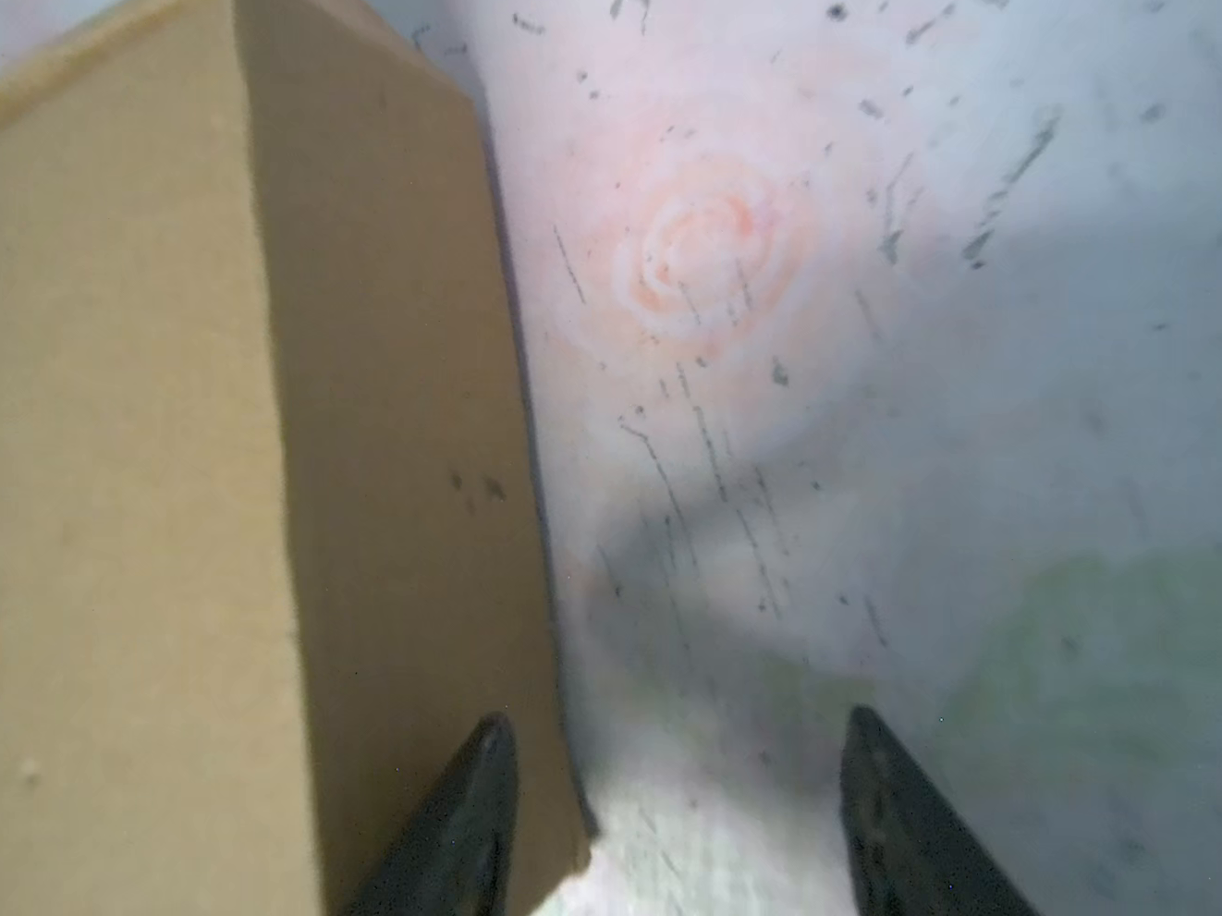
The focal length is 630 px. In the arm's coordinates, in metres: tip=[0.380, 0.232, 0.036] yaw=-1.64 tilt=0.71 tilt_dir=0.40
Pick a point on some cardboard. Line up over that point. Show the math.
Cardboard: at (158, 582)
Spot straight below the gripper: (707, 700)
Error right in the picture ~ -0.066 m
Error up in the picture ~ 0.024 m
Picture right, in the arm's axes = (cos(yaw), sin(yaw)) = (cos(-1.64), sin(-1.64)) = (-0.069, -0.998)
Picture up, in the arm's axes = (-sin(yaw), cos(yaw)) = (0.998, -0.069)
Move = error right * picture right + error up * picture up = -0.066 * (-0.069, -0.998) + 0.024 * (0.998, -0.069) = (0.029, 0.064) m
Target = tip + move = (0.380, 0.232) + (0.029, 0.064) = (0.409, 0.296) m
Length of the move = sqrt(0.029**2 + 0.064**2) = 0.070 m
Lined up to begin with (within 0.02 m)? 0.070 >= 0.02, so no
